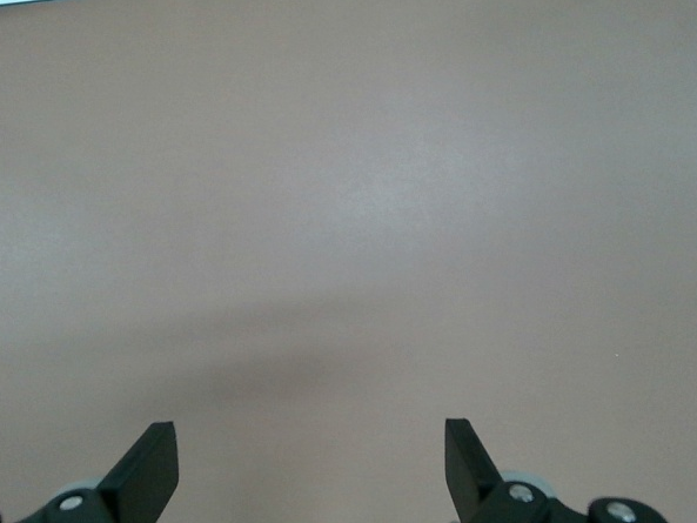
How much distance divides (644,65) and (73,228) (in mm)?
831

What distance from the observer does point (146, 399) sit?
25.11 inches

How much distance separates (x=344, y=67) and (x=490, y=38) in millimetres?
206

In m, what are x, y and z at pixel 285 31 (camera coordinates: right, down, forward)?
(-0.088, -0.320, 0.627)

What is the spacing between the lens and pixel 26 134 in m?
0.629

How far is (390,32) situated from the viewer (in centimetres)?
62.7

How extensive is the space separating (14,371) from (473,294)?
659 mm

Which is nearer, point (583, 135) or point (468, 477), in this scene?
point (468, 477)

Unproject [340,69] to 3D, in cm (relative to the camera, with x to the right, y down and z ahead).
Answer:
(-1.2, -26.6, 62.9)

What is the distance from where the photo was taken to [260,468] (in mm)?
642

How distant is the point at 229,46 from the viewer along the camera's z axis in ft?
2.057

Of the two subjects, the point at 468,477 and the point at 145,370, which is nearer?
the point at 468,477

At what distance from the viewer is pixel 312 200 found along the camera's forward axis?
0.635 metres

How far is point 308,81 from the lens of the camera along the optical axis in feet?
2.064

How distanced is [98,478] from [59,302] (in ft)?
0.863

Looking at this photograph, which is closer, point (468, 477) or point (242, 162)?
point (468, 477)

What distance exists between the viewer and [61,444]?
24.94 inches

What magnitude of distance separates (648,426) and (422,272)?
0.391 meters

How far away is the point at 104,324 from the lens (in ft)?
2.088

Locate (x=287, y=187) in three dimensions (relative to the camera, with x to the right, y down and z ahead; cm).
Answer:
(-8.5, -10.3, 63.4)

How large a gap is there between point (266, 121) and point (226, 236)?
170 mm
